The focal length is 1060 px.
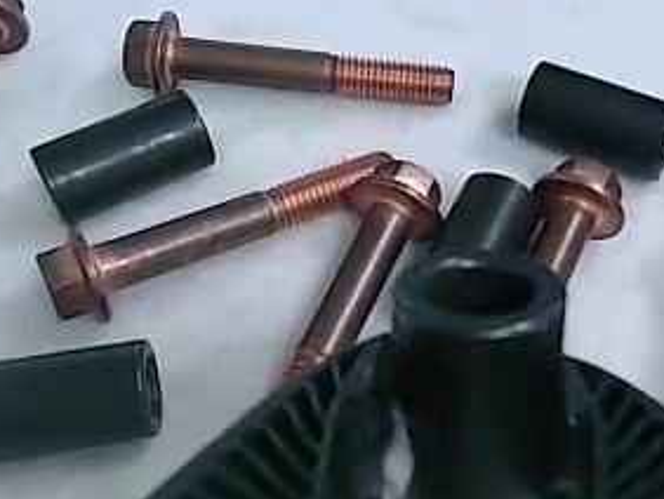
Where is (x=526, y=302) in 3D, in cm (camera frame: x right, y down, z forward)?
(2.4, 0.7, 12.9)

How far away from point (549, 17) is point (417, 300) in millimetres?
166

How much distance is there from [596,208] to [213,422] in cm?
9.1

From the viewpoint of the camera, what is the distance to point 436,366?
12.0 centimetres

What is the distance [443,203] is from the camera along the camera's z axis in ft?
0.78

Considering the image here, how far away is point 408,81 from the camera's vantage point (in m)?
0.25

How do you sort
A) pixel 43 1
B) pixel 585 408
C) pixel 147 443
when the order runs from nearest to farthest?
pixel 585 408 → pixel 147 443 → pixel 43 1

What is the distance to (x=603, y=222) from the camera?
0.23m

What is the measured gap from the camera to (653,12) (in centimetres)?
26.8

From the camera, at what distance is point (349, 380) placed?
0.413 feet

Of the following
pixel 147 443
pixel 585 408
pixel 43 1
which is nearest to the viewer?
pixel 585 408

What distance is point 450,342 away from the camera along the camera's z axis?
0.12 m

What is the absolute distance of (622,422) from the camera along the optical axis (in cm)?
11.5

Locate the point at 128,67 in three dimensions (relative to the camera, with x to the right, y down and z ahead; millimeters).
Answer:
(-47, -43, 261)

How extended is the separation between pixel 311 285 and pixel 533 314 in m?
0.12

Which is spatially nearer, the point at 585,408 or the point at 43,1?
the point at 585,408

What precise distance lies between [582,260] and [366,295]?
0.05 m

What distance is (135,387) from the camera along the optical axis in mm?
200

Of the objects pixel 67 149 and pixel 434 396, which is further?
pixel 67 149

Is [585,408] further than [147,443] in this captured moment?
No

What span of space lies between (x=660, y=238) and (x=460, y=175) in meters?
0.05

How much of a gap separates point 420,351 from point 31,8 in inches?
7.65

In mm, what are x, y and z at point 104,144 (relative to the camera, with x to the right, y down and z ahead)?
(-47, -22, 236)
